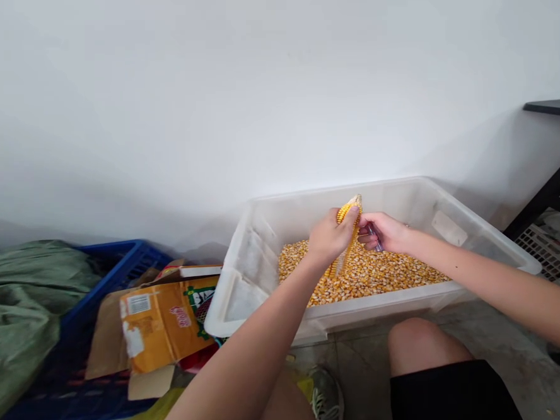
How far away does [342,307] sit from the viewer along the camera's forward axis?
261 millimetres

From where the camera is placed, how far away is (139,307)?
550mm

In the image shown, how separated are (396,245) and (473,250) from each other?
21.1 centimetres

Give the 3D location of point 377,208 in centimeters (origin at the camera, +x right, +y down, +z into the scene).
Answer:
(29.9, -0.5, 56.8)

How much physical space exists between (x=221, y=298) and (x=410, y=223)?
0.596 m

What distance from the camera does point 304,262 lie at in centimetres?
27.6

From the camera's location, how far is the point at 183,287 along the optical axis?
2.083 ft

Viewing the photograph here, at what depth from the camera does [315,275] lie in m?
0.269

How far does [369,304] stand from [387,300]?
25 mm

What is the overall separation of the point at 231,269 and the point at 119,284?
48.9 centimetres

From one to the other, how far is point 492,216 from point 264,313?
3.121 feet

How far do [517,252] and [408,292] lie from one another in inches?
8.46

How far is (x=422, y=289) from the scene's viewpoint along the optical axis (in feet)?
0.771

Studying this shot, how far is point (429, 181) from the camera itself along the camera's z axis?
0.424 meters

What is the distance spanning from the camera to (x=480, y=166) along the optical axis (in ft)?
1.631

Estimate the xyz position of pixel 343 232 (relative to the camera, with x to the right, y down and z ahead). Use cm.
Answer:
(9.9, 4.7, 30.2)

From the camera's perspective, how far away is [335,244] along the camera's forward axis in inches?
11.25

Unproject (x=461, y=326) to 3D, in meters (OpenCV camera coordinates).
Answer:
(0.599, 0.531, 0.533)
